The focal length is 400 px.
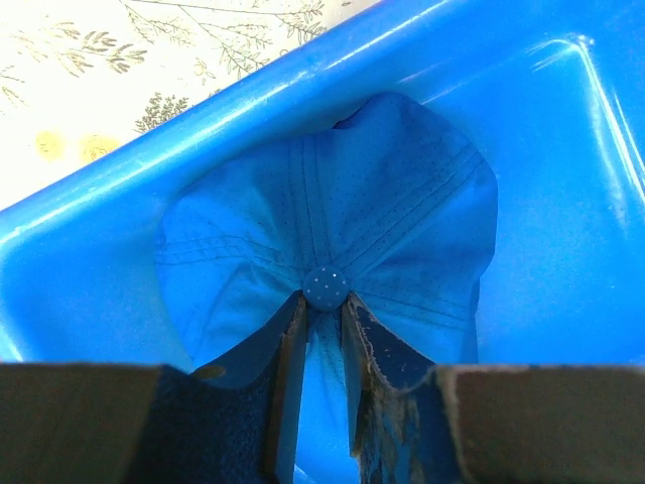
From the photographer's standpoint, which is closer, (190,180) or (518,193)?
(190,180)

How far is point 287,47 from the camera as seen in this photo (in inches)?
10.50

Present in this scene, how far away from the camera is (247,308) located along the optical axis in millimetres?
173

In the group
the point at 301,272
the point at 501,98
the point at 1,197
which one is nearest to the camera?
the point at 301,272

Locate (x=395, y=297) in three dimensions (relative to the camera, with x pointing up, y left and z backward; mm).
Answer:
(-22, -29, -166)

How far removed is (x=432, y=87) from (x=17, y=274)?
0.841 ft

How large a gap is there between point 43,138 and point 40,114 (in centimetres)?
1.7

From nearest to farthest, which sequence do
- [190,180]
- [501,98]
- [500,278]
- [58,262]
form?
1. [190,180]
2. [58,262]
3. [501,98]
4. [500,278]

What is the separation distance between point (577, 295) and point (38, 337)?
342 millimetres

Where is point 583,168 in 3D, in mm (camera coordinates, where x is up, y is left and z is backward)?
(53, -175, -266)

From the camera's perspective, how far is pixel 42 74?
28.4 cm

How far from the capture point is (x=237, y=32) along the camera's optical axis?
26.7 cm

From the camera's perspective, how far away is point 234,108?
156 millimetres

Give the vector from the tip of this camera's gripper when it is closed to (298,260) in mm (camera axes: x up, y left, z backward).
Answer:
(13, 10, -10)

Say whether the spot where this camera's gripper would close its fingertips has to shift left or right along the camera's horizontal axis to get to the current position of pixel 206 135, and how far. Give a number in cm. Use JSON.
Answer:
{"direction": "left", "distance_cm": 4.8}

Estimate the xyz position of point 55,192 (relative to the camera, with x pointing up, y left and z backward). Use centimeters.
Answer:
(2.4, 11.8, -17.0)

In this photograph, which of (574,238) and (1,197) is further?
(1,197)

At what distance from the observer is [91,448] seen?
0.03m

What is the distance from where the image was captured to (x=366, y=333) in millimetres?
98

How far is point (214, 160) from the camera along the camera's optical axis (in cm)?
17.8

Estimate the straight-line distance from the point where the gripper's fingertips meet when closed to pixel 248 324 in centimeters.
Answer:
4.3

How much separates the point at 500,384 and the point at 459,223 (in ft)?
0.52

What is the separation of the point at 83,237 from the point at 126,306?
0.06 metres

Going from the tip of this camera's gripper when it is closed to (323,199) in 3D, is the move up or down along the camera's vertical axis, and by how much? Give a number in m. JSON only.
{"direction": "up", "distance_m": 0.039}

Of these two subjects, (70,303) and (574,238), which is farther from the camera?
(574,238)

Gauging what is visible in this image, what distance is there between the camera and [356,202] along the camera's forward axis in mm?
170

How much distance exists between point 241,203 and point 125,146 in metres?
0.05
